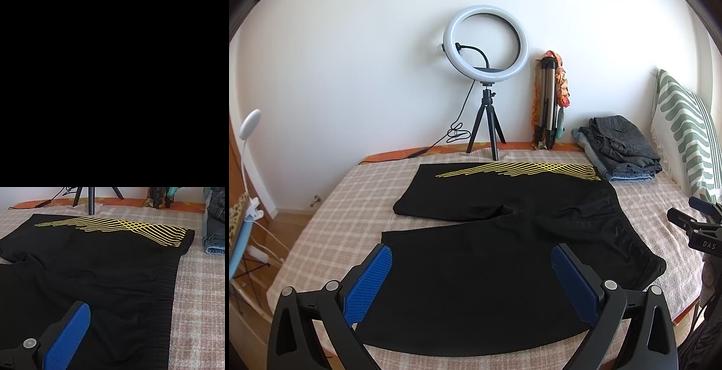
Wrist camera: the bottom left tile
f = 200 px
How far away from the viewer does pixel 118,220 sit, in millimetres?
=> approx. 450 mm
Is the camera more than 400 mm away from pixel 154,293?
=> nope
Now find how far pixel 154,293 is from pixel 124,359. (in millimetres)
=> approx. 101 mm
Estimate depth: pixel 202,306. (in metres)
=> approx. 0.254 m
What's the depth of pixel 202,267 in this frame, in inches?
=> approx. 12.3 in
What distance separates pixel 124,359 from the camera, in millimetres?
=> approx. 214 mm
